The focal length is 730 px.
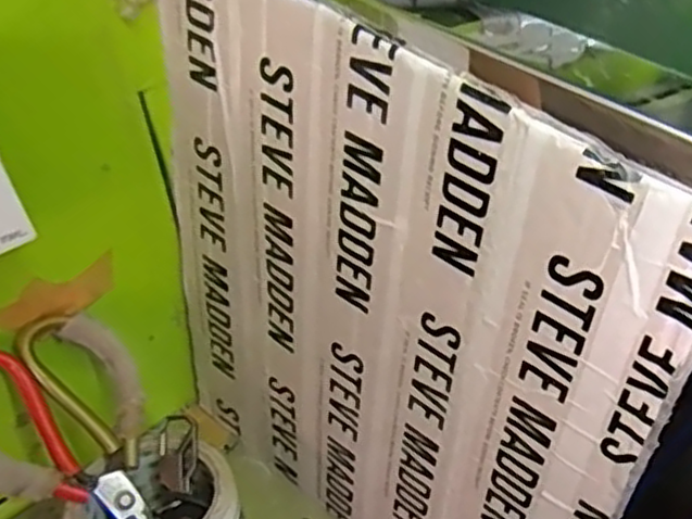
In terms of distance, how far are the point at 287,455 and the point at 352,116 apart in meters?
0.28

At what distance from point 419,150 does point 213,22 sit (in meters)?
0.15

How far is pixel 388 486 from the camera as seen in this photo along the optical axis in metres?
0.45

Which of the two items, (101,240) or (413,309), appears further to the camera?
(101,240)

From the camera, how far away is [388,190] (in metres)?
0.36

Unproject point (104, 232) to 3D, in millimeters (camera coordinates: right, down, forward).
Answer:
(-145, -13, 493)

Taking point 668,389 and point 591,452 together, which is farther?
point 591,452

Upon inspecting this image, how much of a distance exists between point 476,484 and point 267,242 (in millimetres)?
187

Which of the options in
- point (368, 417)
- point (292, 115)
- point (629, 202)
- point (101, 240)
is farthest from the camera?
point (101, 240)

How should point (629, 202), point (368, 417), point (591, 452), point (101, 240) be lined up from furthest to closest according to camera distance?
point (101, 240) → point (368, 417) → point (591, 452) → point (629, 202)

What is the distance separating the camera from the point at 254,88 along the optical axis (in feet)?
1.35

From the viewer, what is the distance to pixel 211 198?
0.48m

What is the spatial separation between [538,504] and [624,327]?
4.78 inches

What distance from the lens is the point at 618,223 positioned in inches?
10.43

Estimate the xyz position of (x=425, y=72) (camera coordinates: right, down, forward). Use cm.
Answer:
(3.5, -7.7, 31.9)

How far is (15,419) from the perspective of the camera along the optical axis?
51.3cm

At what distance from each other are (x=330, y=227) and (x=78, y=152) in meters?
0.16

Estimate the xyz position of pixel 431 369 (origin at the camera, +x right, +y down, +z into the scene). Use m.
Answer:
(0.045, 0.058, 0.378)

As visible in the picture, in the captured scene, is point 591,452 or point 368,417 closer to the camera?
point 591,452

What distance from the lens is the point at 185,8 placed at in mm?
436

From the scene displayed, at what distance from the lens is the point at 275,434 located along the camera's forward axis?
53.5 cm

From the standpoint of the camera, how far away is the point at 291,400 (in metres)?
0.50

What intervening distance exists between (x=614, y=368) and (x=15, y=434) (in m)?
0.41
